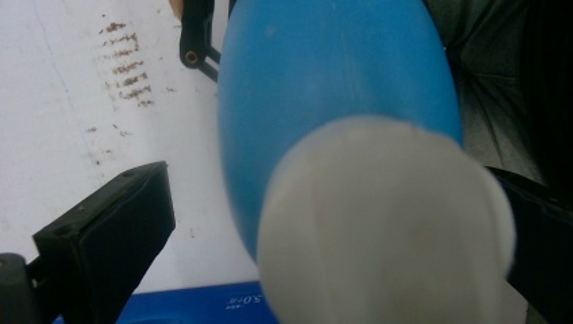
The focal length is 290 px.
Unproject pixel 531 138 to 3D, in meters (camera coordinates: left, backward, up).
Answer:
(-0.298, -0.354, 0.029)

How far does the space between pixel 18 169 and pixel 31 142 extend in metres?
0.03

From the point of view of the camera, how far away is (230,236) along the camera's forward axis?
11.77 inches

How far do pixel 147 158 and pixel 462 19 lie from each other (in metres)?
0.41

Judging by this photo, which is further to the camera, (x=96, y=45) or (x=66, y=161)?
(x=66, y=161)

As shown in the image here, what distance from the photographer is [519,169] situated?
1.183ft

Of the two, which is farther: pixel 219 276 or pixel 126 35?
pixel 219 276

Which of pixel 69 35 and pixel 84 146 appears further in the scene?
pixel 84 146

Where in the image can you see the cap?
[385,230]

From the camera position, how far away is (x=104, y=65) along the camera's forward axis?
0.838 feet

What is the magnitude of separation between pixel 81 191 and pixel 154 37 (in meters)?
0.17

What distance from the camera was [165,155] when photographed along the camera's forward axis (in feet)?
0.91

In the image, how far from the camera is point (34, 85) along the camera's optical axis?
0.26 m

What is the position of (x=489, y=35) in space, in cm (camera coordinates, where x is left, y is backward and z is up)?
(-25.1, -35.9, 15.7)

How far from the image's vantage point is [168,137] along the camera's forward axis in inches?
10.71

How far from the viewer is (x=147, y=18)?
0.24 meters

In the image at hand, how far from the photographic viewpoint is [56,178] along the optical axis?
28.5 cm

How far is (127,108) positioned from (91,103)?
0.110 feet
